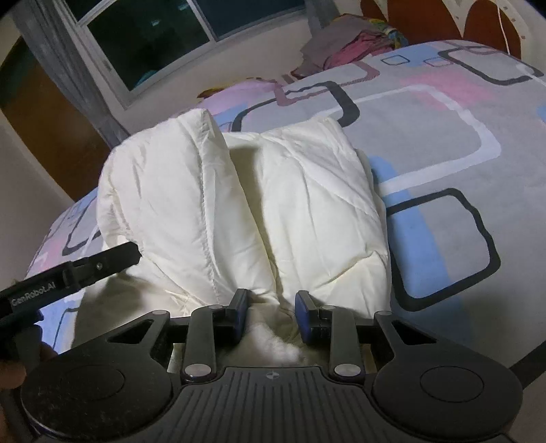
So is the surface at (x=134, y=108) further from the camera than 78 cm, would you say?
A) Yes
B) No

A

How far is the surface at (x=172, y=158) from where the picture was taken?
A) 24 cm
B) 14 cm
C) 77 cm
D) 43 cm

B

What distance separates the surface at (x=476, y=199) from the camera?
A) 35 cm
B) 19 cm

B

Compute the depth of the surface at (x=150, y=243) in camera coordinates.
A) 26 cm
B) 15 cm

B

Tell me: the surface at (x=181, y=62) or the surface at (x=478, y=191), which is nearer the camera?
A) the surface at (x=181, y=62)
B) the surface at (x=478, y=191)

B

